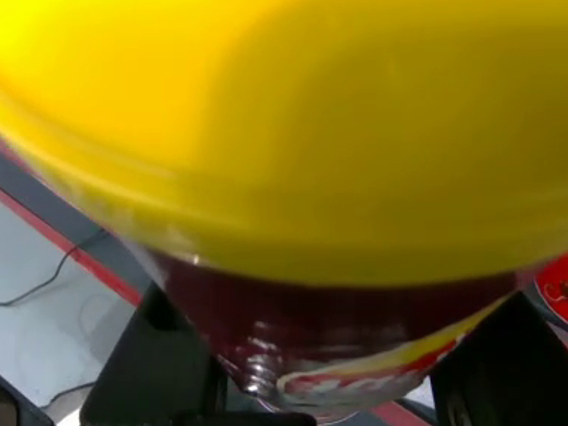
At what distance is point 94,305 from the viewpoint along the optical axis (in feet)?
4.115

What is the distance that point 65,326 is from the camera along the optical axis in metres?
1.243

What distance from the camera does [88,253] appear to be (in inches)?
47.42

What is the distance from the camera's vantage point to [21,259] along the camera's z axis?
1.317 m

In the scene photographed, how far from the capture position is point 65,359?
121.3cm
